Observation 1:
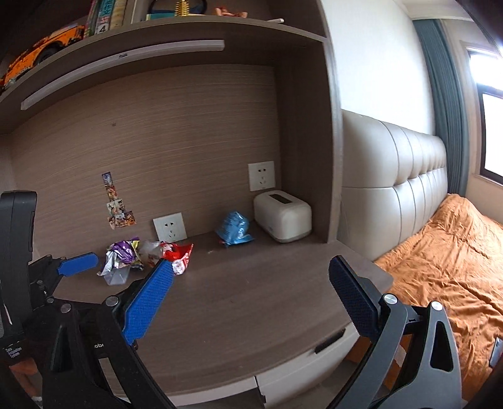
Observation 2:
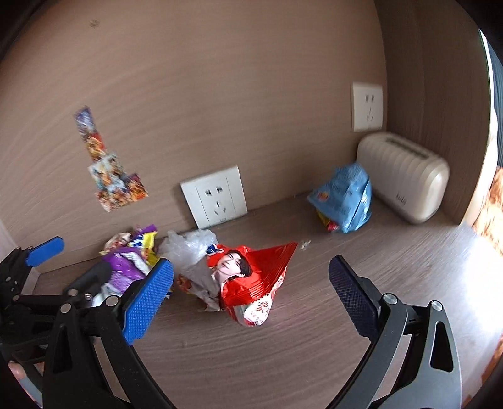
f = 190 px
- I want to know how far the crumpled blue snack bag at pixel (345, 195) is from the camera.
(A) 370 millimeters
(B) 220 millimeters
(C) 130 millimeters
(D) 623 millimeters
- B
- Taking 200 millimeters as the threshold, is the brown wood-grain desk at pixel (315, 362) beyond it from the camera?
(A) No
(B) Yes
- A
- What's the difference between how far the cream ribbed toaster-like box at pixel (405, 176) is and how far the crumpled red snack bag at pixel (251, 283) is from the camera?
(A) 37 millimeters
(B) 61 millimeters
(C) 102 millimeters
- B
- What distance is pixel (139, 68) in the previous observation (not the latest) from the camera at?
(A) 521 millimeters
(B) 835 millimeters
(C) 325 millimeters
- C
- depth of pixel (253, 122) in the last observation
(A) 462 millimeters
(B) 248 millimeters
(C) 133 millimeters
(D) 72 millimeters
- B
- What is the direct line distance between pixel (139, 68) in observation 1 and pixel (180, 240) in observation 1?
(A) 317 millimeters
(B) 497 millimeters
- B
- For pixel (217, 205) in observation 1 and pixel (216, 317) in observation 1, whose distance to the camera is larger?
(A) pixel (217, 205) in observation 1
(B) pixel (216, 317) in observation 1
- A
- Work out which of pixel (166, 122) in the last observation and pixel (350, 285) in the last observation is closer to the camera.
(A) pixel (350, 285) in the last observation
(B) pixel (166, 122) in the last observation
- A
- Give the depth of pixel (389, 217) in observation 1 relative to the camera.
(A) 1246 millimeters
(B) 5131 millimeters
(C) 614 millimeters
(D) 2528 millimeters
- C
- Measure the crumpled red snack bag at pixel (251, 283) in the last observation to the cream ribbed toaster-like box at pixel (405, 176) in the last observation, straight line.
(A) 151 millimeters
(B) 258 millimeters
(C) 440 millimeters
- B
